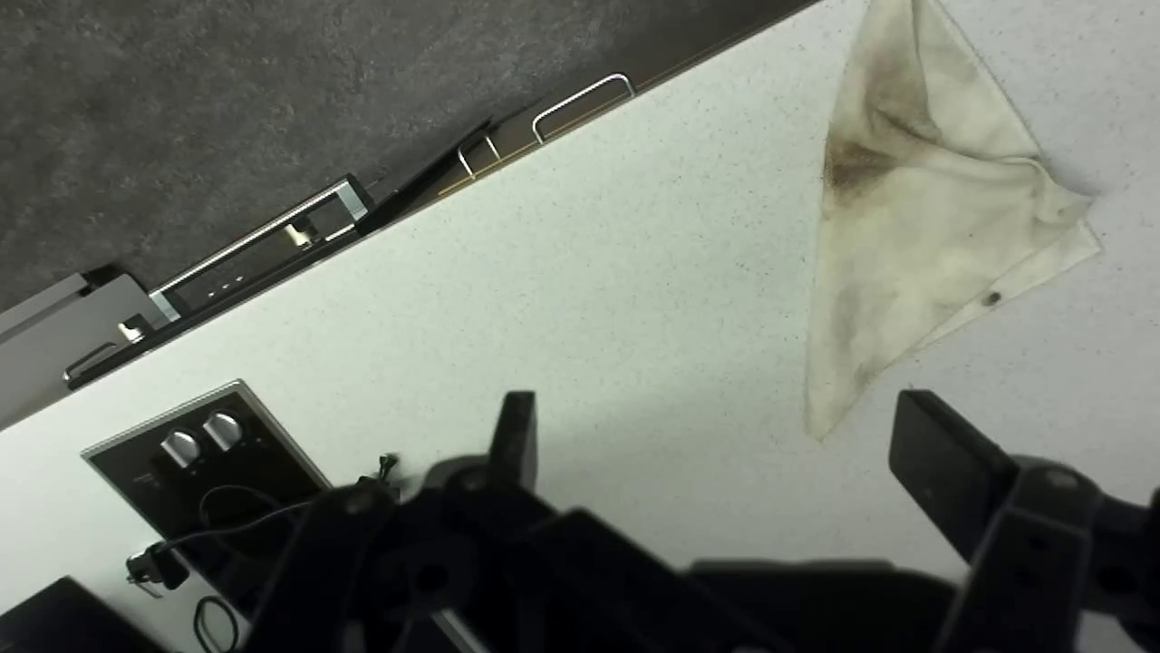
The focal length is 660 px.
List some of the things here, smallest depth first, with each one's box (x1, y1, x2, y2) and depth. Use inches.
1. stained beige cloth: [807, 0, 1098, 436]; 20.4 in
2. black cooktop: [82, 381, 329, 618]; 33.2 in

